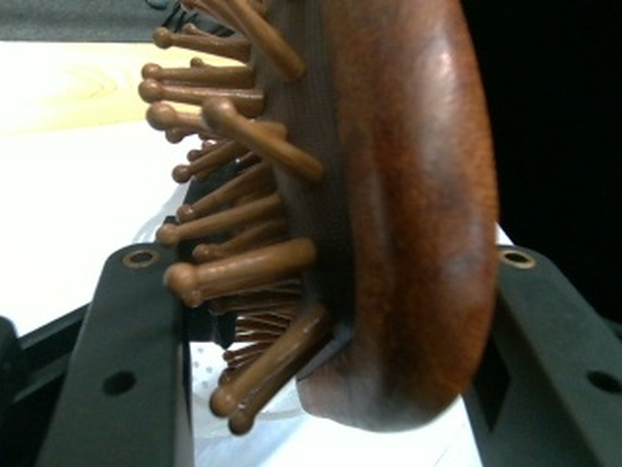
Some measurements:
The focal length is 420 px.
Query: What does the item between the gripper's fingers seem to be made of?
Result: Mostly polished brown wood
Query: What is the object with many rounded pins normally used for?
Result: It is normally used for brushing and detangling hair.
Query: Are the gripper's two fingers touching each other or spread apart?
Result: Spread apart
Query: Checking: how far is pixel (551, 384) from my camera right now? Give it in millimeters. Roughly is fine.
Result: 59 millimetres, roughly.
